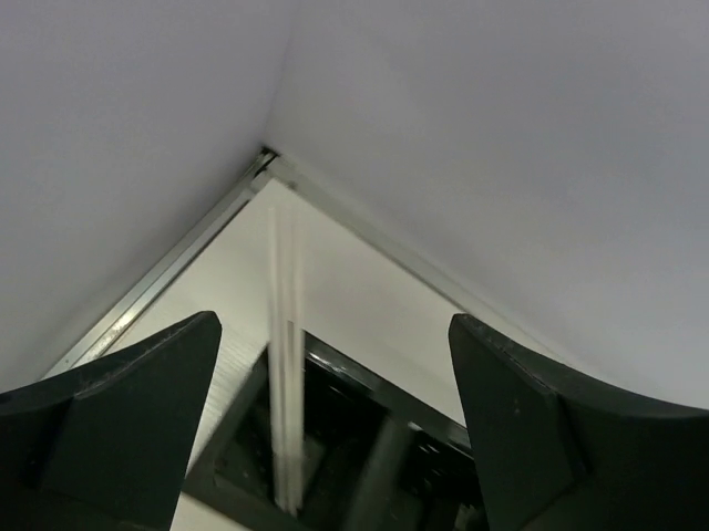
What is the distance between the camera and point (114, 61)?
0.217 m
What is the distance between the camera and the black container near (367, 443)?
0.266 m
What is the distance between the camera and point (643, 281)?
0.375 m
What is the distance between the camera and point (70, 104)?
0.209 m
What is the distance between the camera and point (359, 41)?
0.343 m
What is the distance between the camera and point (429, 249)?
0.483 m
